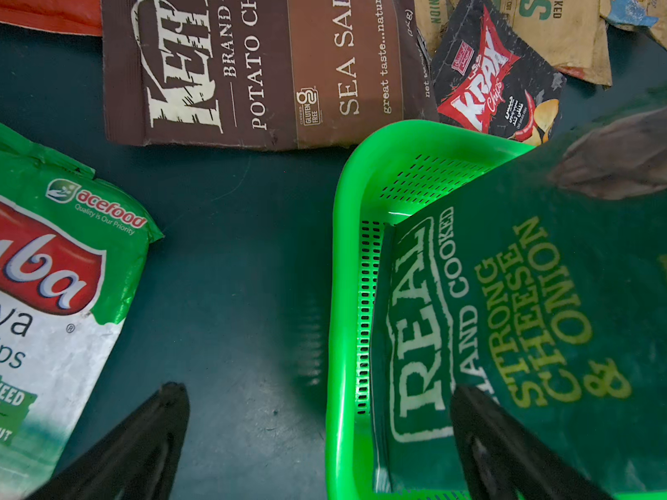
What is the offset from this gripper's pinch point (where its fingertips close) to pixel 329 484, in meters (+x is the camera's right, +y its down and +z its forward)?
(0.002, 0.071, 0.058)

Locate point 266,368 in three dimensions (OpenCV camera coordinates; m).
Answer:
(-0.057, 0.093, 0.236)

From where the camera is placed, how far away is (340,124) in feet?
0.823

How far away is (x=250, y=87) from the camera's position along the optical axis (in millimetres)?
236

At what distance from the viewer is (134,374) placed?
0.667 feet

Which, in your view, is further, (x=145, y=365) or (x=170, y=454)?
(x=145, y=365)

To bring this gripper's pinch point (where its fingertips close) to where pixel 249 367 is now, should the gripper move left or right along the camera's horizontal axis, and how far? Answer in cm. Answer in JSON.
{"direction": "left", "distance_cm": 6.6}

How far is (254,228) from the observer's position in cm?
24.0

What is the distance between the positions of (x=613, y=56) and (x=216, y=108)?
0.601 m

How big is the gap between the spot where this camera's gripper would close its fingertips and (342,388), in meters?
0.067

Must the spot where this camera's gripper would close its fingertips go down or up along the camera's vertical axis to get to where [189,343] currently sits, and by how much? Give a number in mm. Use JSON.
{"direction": "down", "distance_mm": 21}

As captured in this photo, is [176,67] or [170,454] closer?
[170,454]

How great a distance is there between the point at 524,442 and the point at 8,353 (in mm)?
270

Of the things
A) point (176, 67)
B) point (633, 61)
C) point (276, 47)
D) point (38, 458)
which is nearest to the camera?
point (38, 458)

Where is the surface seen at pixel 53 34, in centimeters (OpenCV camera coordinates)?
(-21.0, -15.2, 19.5)

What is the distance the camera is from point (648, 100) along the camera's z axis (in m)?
0.127

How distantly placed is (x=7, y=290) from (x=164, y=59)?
18.3cm

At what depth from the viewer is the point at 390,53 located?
0.835 feet

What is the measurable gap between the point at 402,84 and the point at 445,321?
20.0 cm

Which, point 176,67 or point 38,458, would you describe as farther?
point 176,67

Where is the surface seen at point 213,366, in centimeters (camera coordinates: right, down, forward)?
(-9.7, 8.7, 22.2)

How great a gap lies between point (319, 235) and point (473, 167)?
0.136m

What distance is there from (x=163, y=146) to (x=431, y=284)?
0.231m

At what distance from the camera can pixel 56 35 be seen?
196 millimetres

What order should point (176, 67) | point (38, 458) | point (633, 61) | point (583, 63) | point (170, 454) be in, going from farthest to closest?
point (633, 61) > point (583, 63) > point (176, 67) > point (38, 458) > point (170, 454)

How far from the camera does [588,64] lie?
0.388 m

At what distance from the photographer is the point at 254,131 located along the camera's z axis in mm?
237
